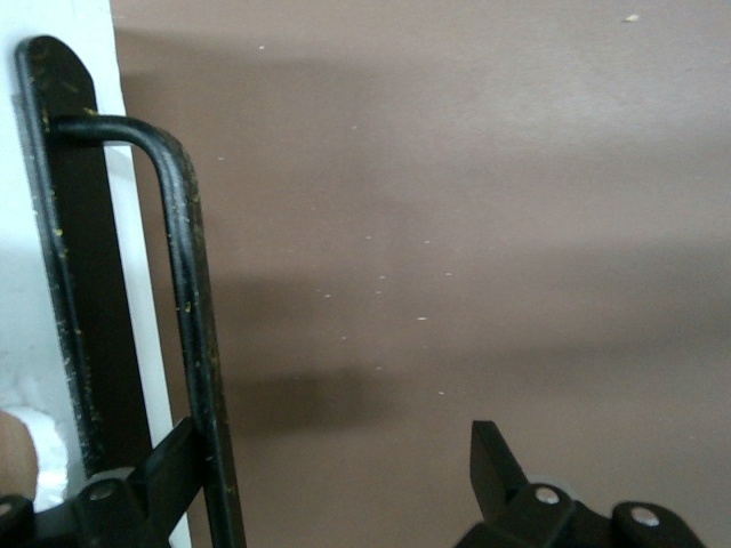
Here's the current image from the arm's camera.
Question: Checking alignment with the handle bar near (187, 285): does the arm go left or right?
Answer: left

